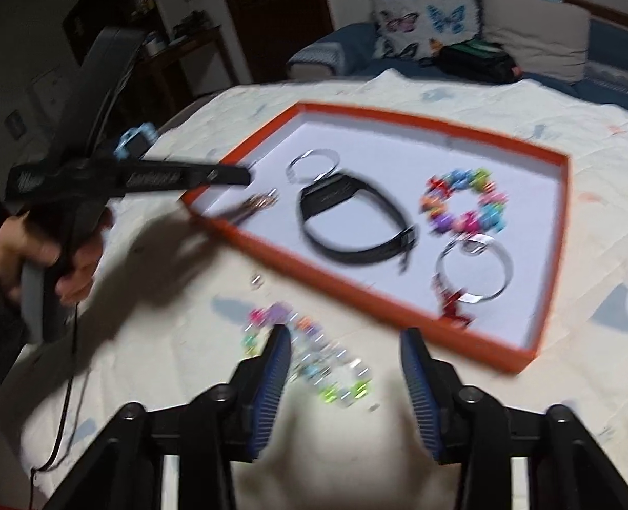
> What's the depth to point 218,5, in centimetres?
Around 189.1 centimetres.
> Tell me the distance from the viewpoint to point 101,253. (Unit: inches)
Around 7.2 inches.
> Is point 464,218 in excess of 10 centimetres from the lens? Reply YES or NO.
YES
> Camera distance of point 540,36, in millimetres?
The camera is 994 millimetres from point 540,36.
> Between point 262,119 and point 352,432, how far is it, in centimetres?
It comes to 40.8 centimetres.
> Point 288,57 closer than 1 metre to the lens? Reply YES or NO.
NO
